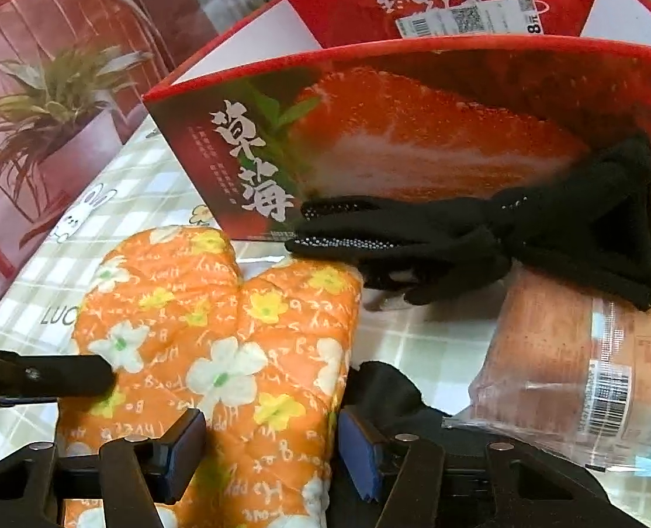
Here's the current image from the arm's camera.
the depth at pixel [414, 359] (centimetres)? That's 21.1cm.
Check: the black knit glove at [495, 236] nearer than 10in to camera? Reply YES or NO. YES
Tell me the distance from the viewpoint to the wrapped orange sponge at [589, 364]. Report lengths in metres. 0.135m.
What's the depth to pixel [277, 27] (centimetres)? Pixel [277, 27] sits about 35.1cm away.
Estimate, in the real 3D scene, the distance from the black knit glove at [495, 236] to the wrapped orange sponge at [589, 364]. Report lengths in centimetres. Just about 6.6cm.
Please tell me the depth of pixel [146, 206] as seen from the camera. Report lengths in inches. Roughly 16.1in.
